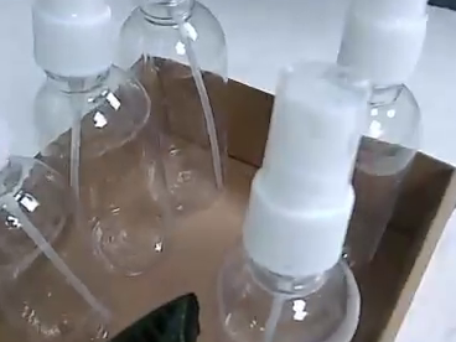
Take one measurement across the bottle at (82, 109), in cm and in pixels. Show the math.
True size ≈ 3.7 cm
Edge pixels: (36, 121), (147, 94)
Apparent size = sqrt((147 - 36)^2 + (121 - 94)^2) = 114 px
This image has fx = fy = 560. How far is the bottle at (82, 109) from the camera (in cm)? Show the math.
Distance = focal length * true size / apparent size = 560 * 3.7 / 114 = 18.2 cm
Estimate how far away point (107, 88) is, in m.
0.176
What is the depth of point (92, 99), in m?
0.175
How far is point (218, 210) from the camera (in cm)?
26.4
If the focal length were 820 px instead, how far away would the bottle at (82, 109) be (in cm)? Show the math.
Distance = focal length * true size / apparent size = 820 * 3.7 / 114 = 26.6 cm
